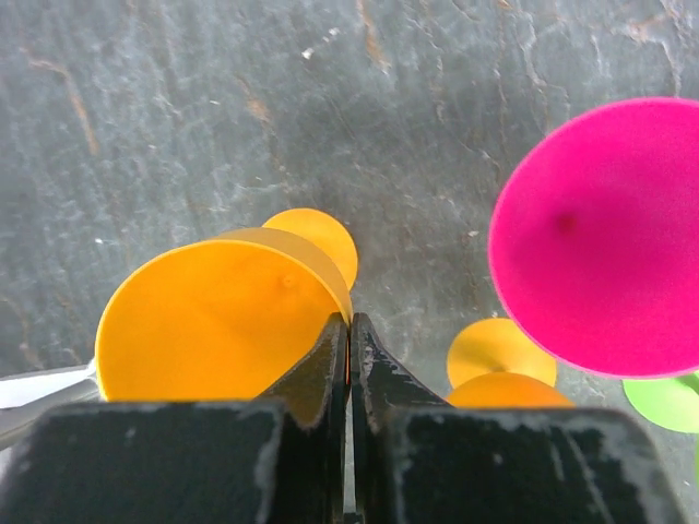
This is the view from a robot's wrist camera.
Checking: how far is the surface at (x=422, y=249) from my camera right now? Around 30.9 centimeters
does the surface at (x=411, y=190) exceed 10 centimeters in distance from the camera Yes
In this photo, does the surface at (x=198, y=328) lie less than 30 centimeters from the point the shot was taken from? Yes
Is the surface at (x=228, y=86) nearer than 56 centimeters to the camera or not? Yes
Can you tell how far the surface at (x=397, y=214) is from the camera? Around 31.0 centimeters
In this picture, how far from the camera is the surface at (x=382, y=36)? Around 29.5 centimeters
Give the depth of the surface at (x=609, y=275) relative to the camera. Around 19.1 centimeters
